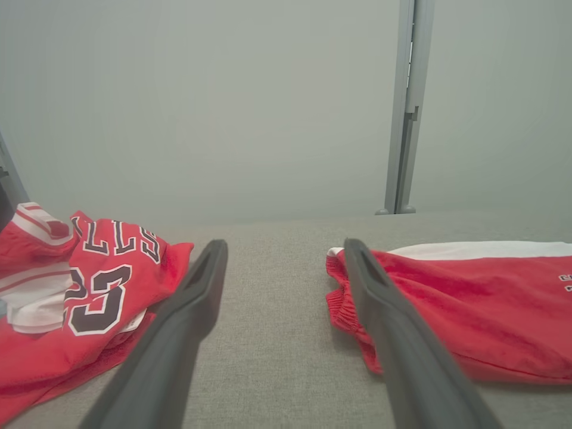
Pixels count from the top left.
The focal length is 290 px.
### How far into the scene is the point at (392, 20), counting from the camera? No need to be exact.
The distance between the camera and the point at (392, 20) comes out to 25 inches.

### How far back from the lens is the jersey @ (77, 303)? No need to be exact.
In this image, the depth of the jersey @ (77, 303) is roughly 10 inches.

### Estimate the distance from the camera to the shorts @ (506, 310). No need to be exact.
The z-distance from the camera to the shorts @ (506, 310) is 10 inches.

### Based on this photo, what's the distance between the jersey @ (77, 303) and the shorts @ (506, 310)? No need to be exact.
From the jersey @ (77, 303) to the shorts @ (506, 310) it is 14 inches.

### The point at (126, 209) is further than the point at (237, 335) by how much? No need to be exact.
The camera's distance to the point at (126, 209) is greater than its distance to the point at (237, 335) by 21 inches.

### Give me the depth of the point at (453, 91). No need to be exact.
From the viewpoint of this photo, the point at (453, 91) is 27 inches away.

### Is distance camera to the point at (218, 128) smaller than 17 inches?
nope

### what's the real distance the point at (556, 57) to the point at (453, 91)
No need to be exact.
The point at (556, 57) and the point at (453, 91) sit about 10 inches from each other.

